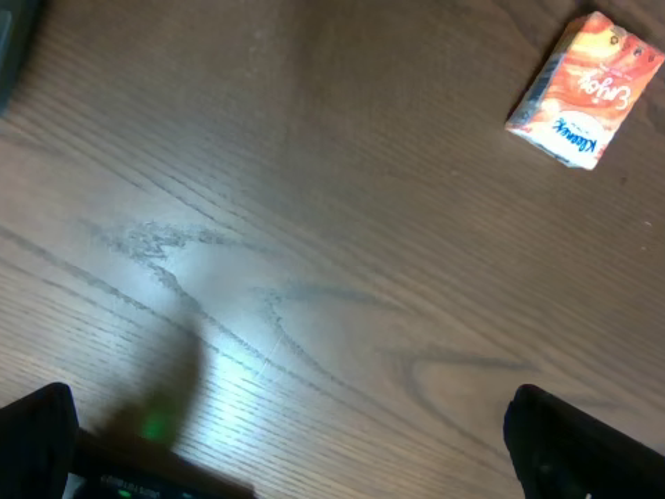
Edge to edge, the orange box spans 5 centimetres.
From where the picture was taken, the orange box is about 25 centimetres away.
